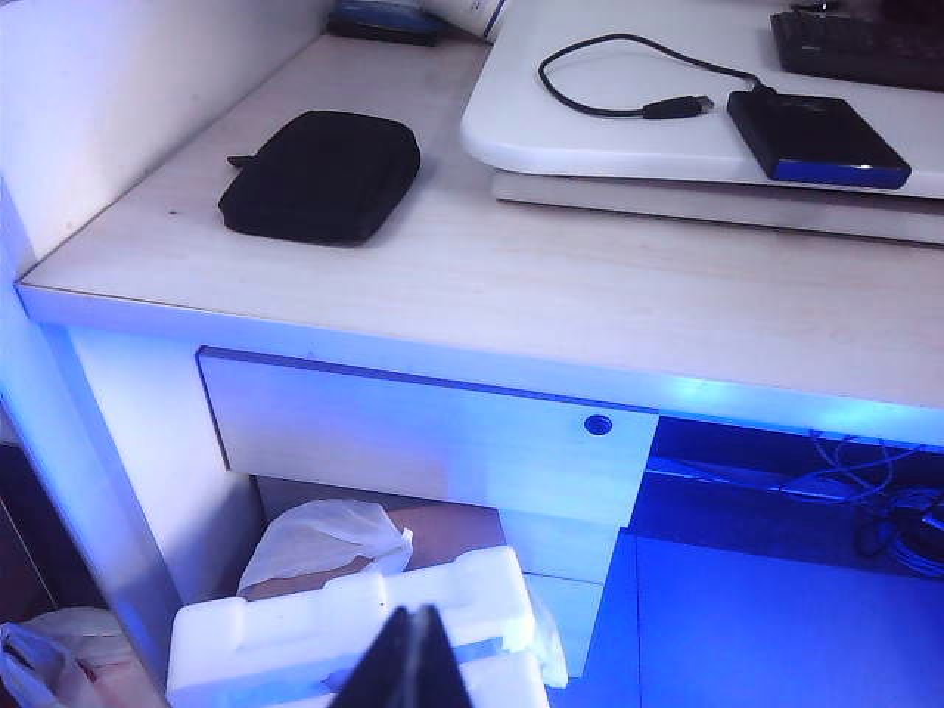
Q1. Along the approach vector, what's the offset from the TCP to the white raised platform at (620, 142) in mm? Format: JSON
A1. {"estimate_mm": 376}

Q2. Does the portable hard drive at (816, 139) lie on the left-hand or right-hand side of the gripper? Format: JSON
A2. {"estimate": "right"}

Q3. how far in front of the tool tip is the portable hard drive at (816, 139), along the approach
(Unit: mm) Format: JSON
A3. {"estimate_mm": 361}

